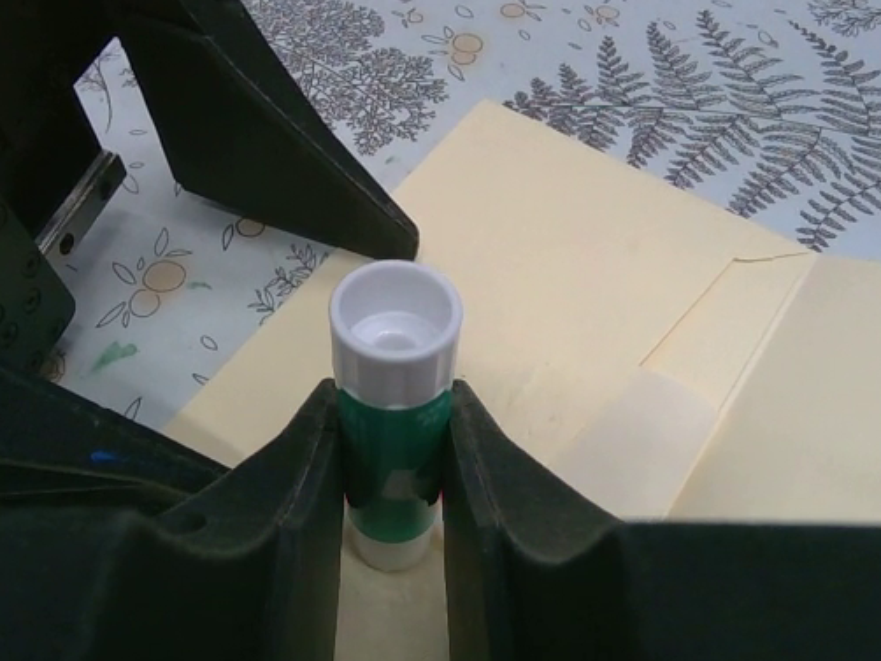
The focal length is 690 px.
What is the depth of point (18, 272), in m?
0.154
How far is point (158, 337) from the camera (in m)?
0.190
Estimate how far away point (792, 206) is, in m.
0.198
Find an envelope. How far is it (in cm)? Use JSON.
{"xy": [695, 367], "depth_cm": 17.4}
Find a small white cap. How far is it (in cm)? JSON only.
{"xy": [395, 311], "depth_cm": 10.4}
